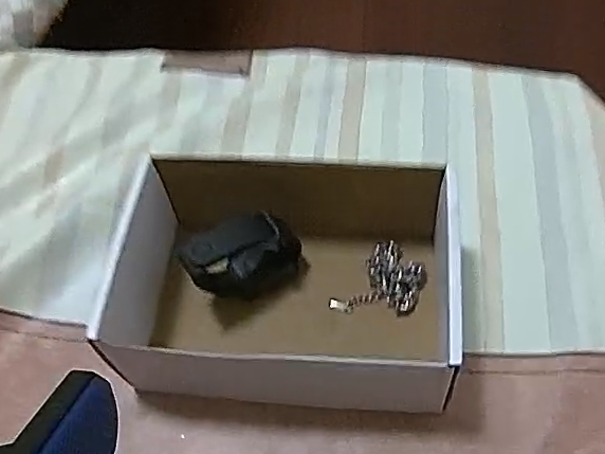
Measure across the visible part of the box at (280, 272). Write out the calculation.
True size ≈ 13.4 cm
Edge pixels: (276, 403), (284, 160)
Apparent size = √((284 − 276)² + (403 − 160)²) = 243 px
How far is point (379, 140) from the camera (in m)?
0.458
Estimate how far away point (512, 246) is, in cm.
40.6
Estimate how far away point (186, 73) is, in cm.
49.4
